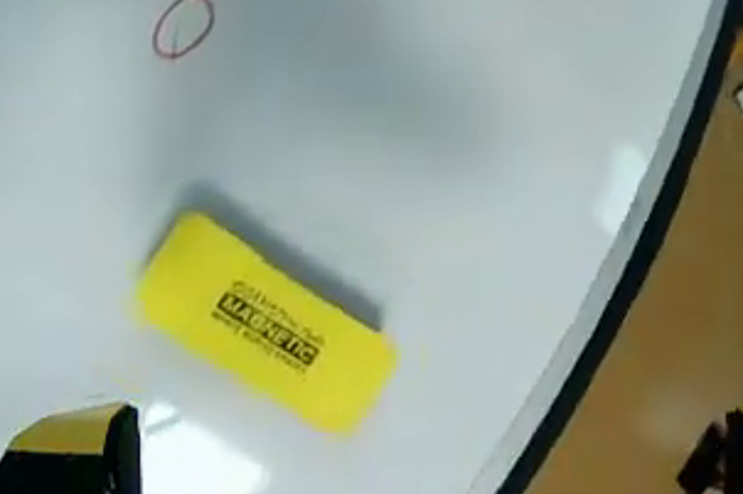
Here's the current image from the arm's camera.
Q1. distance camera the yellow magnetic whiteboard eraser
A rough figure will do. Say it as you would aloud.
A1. Nineteen centimetres.

